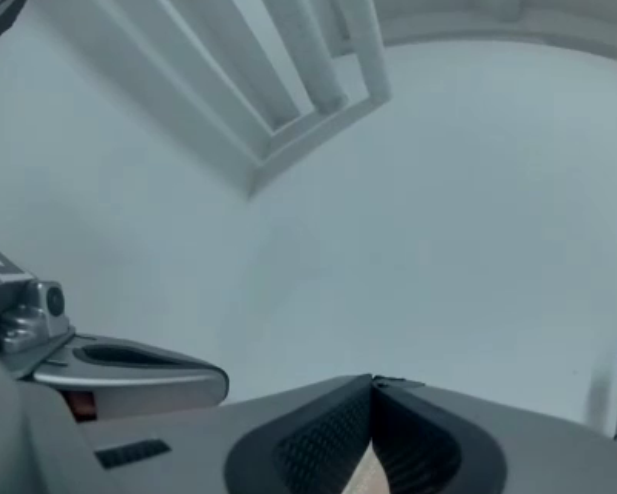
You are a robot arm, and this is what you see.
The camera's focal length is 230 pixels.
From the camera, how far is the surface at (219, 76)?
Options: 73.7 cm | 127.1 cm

73.7 cm

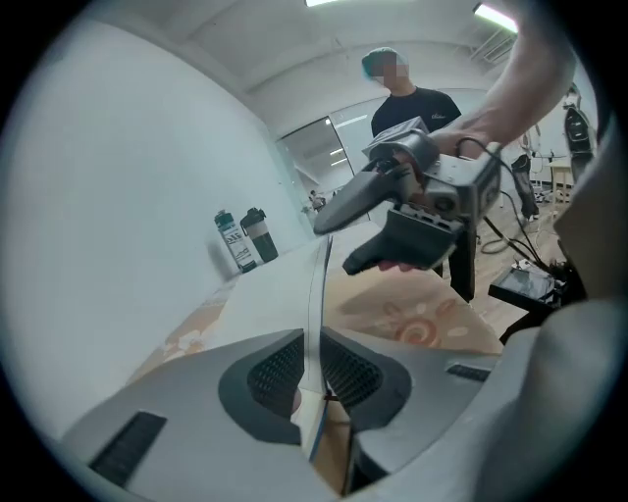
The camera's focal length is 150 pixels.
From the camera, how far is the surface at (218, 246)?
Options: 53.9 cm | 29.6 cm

53.9 cm

